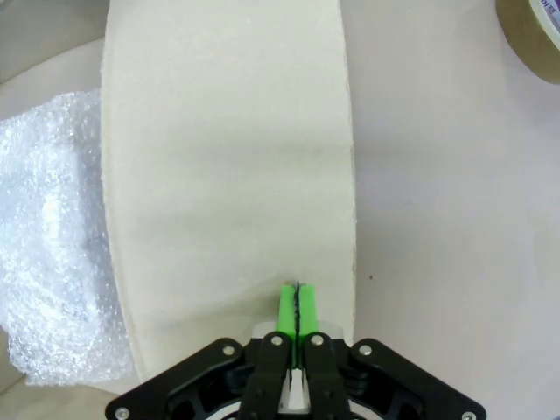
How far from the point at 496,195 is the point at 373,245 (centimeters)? Looks like 11.1 cm.
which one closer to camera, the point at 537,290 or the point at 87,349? That's the point at 537,290.
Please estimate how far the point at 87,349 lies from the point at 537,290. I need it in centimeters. Best guess: 43.2 cm.
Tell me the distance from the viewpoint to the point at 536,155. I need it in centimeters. Around 19.5 cm.
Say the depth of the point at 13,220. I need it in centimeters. 23.2 cm from the camera.
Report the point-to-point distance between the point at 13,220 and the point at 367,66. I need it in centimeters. Approximately 35.0 cm.
